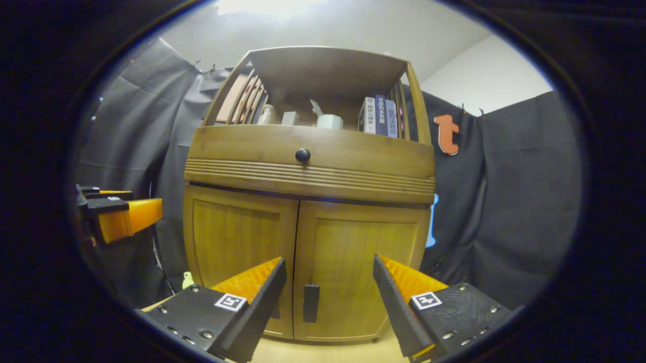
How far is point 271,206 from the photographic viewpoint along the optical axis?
0.302m

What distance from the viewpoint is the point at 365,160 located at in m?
0.303

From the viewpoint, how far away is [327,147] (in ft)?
1.000

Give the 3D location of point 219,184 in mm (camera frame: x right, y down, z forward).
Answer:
(-202, 4, 292)

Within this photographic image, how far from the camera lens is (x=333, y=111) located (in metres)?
0.749

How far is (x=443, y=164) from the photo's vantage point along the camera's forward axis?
829mm

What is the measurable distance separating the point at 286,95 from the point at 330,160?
691mm

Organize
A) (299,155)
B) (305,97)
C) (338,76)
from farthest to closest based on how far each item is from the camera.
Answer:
(305,97), (338,76), (299,155)

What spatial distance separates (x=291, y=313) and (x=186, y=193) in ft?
1.296

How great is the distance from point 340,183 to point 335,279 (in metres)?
0.217

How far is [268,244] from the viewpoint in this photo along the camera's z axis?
29.5 centimetres

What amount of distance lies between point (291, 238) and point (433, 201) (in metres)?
0.293

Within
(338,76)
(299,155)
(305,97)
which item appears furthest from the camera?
(305,97)

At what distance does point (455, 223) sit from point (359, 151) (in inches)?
34.92

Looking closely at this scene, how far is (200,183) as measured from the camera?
308 millimetres

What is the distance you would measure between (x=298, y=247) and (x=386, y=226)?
0.173 m

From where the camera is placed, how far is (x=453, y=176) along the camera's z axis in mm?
806

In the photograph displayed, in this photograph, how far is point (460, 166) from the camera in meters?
0.811

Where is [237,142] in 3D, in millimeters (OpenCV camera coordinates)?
(-170, -89, 304)

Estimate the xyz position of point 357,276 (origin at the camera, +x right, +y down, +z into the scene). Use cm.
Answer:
(6.8, 21.6, 29.0)

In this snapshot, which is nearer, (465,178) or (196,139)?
(196,139)

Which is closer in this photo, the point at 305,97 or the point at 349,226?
the point at 349,226

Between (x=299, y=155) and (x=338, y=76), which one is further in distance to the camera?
(x=338, y=76)
